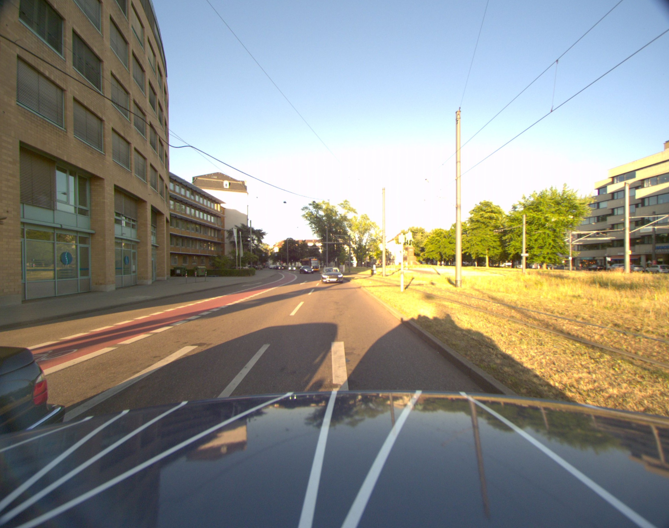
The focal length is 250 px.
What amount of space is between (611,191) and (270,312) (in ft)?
298

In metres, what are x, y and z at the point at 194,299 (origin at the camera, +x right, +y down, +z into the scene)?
(-7.92, 1.99, 14.15)

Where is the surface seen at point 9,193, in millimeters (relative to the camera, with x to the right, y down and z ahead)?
(-12919, -2793, 9972)

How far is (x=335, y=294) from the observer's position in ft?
46.7

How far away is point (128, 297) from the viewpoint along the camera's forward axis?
538 inches

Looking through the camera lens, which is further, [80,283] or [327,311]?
[80,283]

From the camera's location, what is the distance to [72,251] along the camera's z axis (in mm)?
13533

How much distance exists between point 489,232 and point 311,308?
6013cm

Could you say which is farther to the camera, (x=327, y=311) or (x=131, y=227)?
(x=131, y=227)

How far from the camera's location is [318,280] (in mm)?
26833

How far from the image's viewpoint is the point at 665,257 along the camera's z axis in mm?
52595

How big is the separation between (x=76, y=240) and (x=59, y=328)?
9.15 metres

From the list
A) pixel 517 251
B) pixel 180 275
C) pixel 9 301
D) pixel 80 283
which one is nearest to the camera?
pixel 9 301

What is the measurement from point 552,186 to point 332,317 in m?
57.6

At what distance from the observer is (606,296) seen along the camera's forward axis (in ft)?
40.2

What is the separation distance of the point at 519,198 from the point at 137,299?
63.7 m

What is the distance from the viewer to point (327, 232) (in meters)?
70.1

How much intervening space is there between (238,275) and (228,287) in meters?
14.8

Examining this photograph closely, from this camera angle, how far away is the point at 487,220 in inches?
2228

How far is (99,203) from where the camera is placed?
14861mm

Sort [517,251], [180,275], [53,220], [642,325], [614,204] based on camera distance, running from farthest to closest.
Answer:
[614,204] > [517,251] > [180,275] > [53,220] > [642,325]

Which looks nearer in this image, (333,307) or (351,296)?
(333,307)

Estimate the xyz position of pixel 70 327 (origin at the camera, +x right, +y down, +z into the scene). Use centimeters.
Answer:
(-820, 197, 775)
